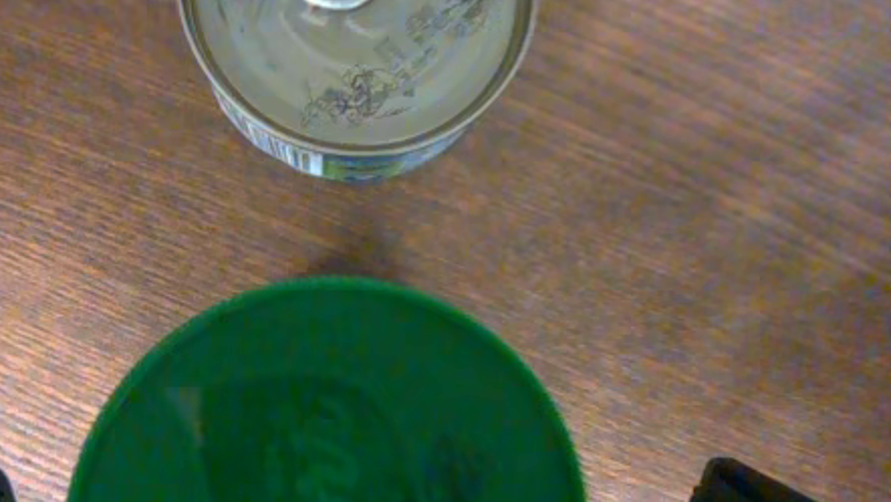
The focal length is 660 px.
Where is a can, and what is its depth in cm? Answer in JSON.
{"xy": [361, 3], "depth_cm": 13.9}
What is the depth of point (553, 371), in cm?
17.2
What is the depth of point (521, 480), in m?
0.085
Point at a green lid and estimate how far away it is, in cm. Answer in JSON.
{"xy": [325, 478], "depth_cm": 8.4}
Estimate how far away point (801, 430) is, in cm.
17.6
